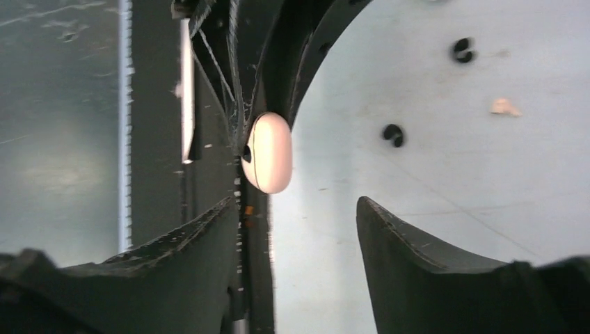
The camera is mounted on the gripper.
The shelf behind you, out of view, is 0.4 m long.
The black earbuds near 394,135 and point 228,304: distance, in centimetres? Roughly is fine. About 25cm.
How far does the camera sit from the beige earbud near 504,107, in centimetres? Roughly is fine. That's 32cm.
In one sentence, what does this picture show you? It shows a pale pinkish-beige rounded object below a dark, shiny form, with a few small items on a white surface to the right and my dark gripper tips at the bottom.
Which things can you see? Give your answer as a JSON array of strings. ["pale pinkish-beige rounded object", "dark shiny form at the top", "two small black items", "small beige item", "white surface", "dark gripper tips"]
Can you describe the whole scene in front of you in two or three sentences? A smooth, pale pinkish-beige rounded object is just below a dark, shiny form that reaches in from the top. To the right, two small black items and a small beige one lie on a white surface, while the left side shows a dark strip and a grey area. The dark tips of my gripper are visible along the bottom.
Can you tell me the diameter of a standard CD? 12 cm
Is it more than 75cm from the camera to the black earbuds near 394,135? Nope
Checking: how far is point 140,239 from my camera right now, in centimetres? Roughly is fine. Around 32cm.
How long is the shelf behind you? 0.4 m
